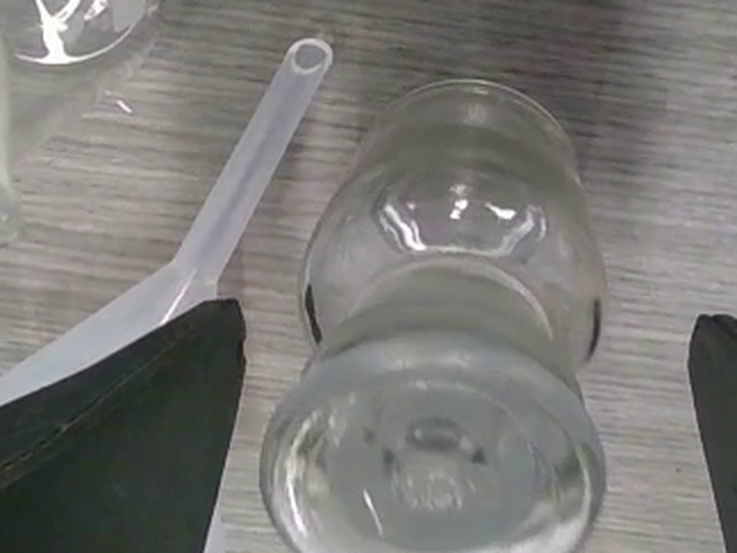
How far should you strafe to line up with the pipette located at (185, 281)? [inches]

left 2.1 in

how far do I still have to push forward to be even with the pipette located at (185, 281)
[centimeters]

1.7 cm

